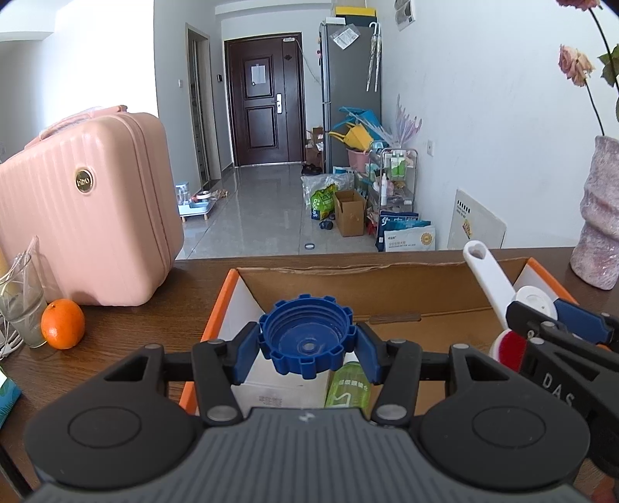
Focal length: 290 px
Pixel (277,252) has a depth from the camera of 79.6 inches.
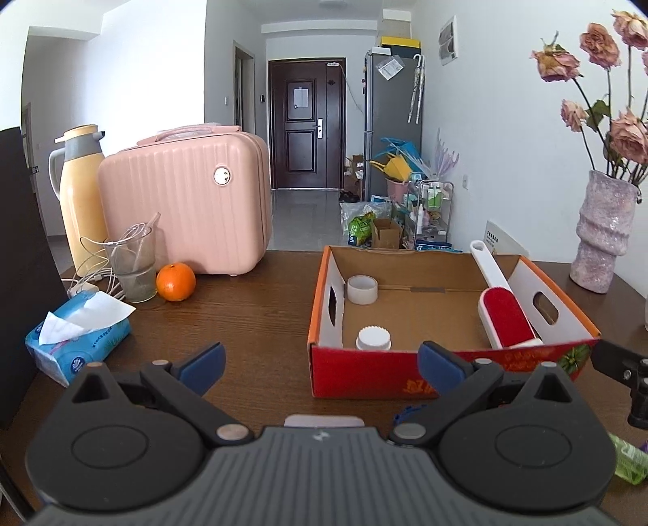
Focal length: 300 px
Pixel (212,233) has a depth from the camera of 18.1 inches.
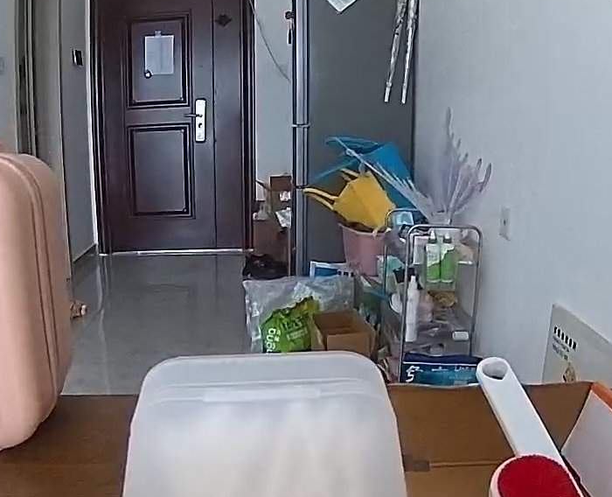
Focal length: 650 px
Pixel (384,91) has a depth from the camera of 119.6 inches.
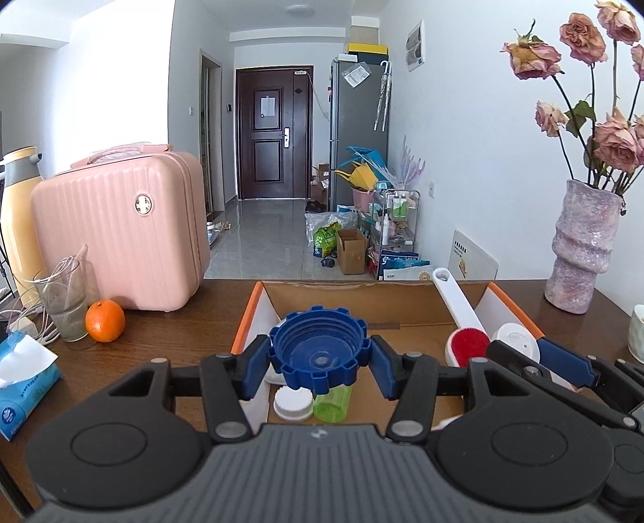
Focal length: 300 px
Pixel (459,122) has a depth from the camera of 50.8 inches.
